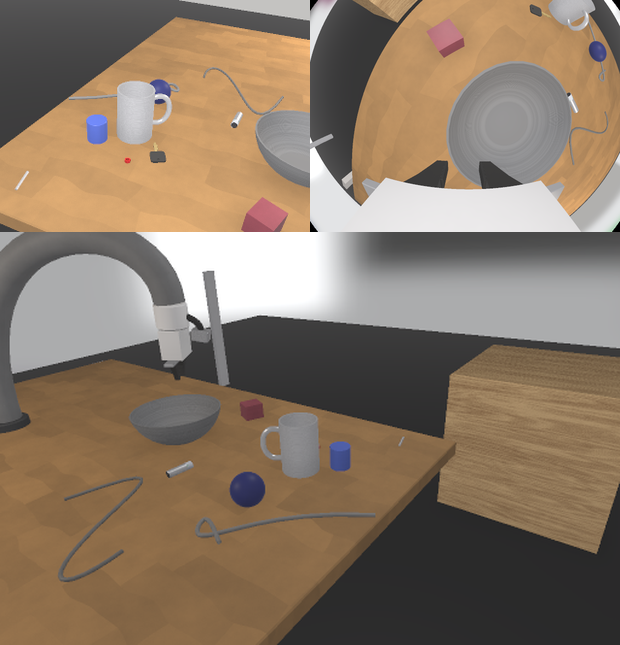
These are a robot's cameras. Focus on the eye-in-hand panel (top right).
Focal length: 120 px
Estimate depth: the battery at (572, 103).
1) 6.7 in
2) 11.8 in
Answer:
1)
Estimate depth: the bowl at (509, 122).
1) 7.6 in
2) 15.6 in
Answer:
1)
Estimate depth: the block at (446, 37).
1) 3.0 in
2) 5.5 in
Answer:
2)
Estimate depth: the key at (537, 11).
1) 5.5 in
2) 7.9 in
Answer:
1)
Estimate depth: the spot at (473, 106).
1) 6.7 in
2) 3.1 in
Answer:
1)
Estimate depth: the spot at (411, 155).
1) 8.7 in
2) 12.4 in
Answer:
1)
